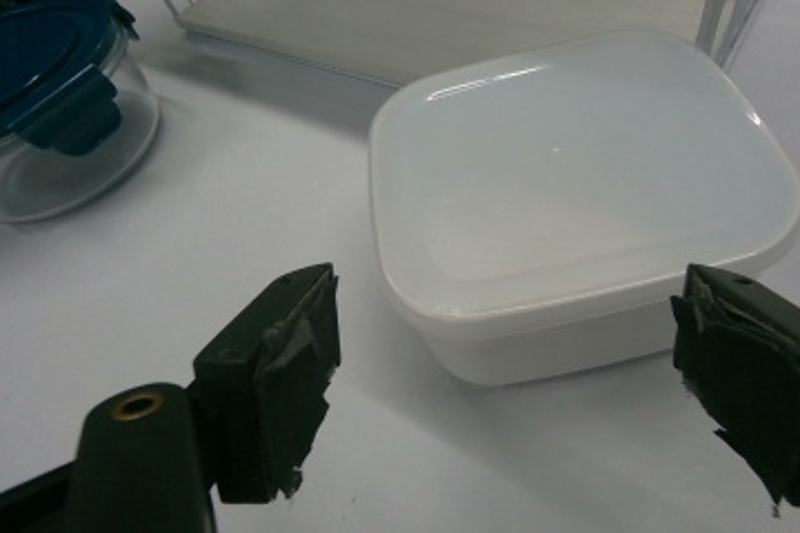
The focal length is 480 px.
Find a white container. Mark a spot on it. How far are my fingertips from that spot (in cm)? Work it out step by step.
Where the fingertips would meet: pixel (504, 294), depth ≈ 11.2 cm
White container: pixel (574, 209), depth ≈ 14.2 cm
Forward = object depth - fingertip depth = 14.2 - 11.2 = 3.0 cm
Right of the fingertips ≈ 2.3 cm
Down from the fingertips ≈ -2.3 cm
Distance = √(forward² + right² + down²) = √(3.0² + 2.3² + (-2.3)²) = 4.4 cm
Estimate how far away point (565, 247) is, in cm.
13.5
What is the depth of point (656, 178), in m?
0.143
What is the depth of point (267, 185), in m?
0.271
